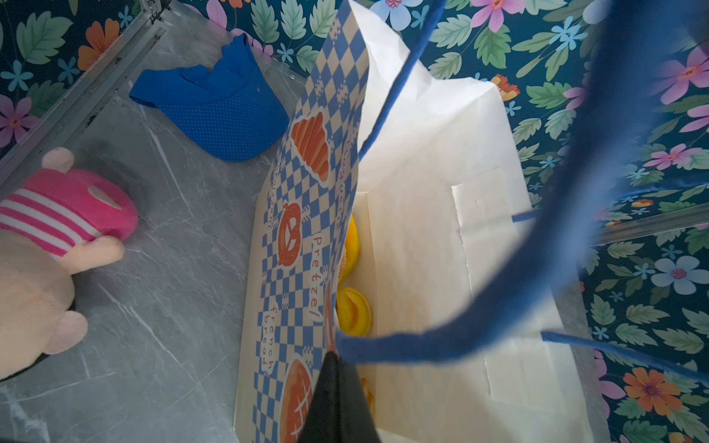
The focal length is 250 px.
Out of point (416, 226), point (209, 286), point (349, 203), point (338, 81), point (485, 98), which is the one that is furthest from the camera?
point (209, 286)

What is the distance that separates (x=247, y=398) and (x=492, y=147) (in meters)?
0.306

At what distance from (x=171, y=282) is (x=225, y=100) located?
24.5cm

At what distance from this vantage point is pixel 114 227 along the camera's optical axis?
24.9 cm

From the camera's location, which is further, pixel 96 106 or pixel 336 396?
pixel 96 106

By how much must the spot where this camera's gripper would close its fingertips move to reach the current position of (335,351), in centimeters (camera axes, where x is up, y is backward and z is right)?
(0.3, -0.5, -0.2)

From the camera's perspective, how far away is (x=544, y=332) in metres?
0.153

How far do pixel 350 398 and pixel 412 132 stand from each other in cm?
22.1

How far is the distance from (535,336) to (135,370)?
0.365 meters

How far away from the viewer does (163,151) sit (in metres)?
0.339

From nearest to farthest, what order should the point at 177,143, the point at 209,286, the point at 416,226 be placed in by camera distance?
the point at 416,226
the point at 209,286
the point at 177,143

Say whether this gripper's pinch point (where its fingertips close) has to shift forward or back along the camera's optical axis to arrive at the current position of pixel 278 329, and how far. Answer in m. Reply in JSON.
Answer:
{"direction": "forward", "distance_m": 0.088}

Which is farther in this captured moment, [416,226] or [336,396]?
[416,226]

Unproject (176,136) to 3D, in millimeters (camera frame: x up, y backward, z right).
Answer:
(115, -353, -237)

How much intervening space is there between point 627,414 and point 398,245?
32.34 inches

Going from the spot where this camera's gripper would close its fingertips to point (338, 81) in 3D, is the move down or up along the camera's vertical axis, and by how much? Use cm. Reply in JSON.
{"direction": "up", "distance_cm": 12.3}

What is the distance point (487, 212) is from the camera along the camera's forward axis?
190 mm

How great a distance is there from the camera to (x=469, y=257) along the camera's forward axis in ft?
0.642

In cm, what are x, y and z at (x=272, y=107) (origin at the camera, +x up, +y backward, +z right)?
(17.6, -40.6, -11.4)

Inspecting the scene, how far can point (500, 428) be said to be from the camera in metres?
0.162

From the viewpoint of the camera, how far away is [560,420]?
0.455ft

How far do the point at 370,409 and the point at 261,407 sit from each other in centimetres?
12.8

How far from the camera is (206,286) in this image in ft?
1.020

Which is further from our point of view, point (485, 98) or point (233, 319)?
point (233, 319)

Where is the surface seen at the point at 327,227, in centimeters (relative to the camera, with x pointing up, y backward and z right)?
(-0.2, -13.2, -0.8)

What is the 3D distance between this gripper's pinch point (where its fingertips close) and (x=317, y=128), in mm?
121

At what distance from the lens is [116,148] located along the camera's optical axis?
319 mm
